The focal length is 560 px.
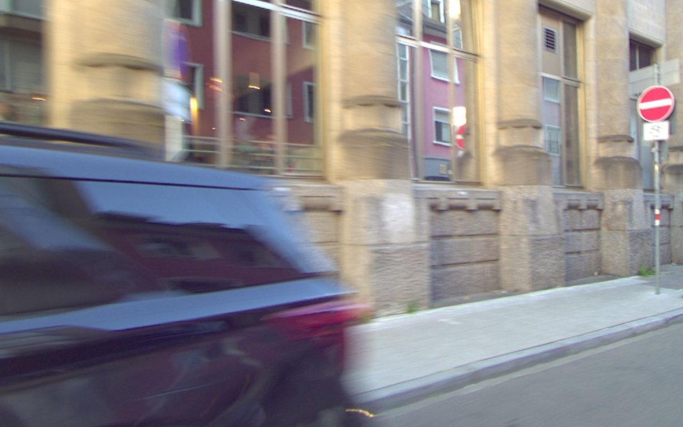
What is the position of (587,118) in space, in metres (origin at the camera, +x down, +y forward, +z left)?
(-1.98, 11.84, -5.36)

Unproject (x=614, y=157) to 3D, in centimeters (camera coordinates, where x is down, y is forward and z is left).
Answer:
(-113, 1146, -576)

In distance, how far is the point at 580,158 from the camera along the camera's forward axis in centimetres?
1202

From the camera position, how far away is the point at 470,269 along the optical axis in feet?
30.1

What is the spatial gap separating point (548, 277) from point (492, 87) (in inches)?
132

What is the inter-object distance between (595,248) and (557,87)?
337cm

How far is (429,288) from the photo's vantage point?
25.8 ft

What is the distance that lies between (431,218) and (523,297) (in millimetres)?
1821

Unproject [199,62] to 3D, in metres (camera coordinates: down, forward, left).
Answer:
(-1.48, 5.78, 1.42)

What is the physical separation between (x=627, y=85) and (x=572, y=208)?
301cm

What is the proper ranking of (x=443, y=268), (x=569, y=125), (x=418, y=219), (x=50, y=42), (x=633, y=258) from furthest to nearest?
(x=569, y=125) → (x=633, y=258) → (x=443, y=268) → (x=418, y=219) → (x=50, y=42)

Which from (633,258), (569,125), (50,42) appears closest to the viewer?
(50,42)

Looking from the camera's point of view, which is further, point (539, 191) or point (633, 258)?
point (633, 258)

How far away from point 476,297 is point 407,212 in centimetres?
198

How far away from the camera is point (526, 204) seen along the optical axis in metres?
9.24

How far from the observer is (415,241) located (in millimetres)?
7723

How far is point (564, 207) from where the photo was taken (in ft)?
32.7

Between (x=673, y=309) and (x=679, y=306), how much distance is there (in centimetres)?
26

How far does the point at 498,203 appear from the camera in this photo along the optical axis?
9.52m

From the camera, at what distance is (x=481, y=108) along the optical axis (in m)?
9.98

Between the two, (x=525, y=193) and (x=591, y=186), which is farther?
(x=591, y=186)

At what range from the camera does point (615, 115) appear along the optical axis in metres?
11.6

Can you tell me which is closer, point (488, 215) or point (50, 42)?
point (50, 42)
